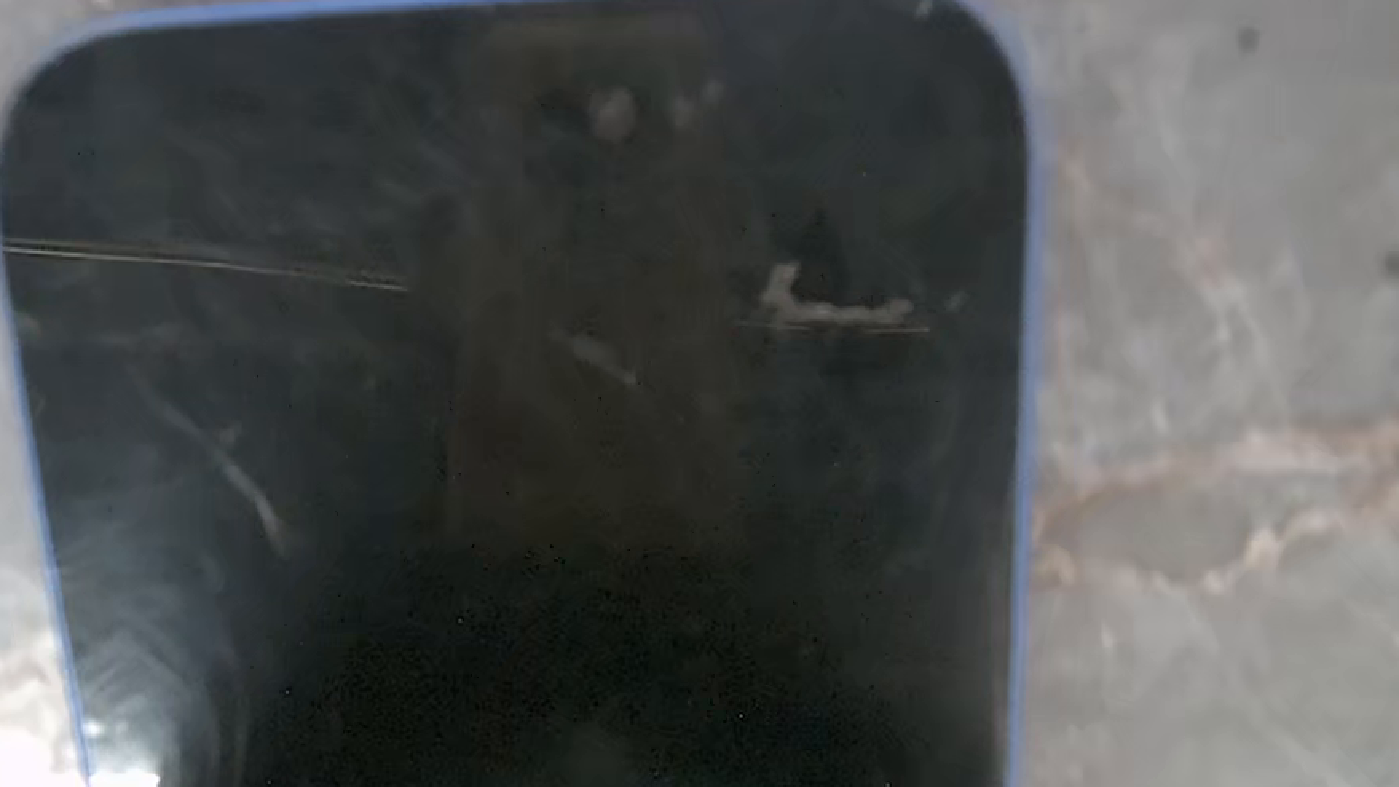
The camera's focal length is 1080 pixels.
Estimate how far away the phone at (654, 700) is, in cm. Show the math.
Actual size: about 7.2 cm
Endpoints: (74, 700), (1015, 700)
Size in the image = 1015 - 74 = 941 px
Distance = focal length * actual size / size in the image = 1080 * 7.2 / 941 = 8.3 cm
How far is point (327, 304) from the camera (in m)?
0.076
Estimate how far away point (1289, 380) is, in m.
0.085
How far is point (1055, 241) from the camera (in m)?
0.083
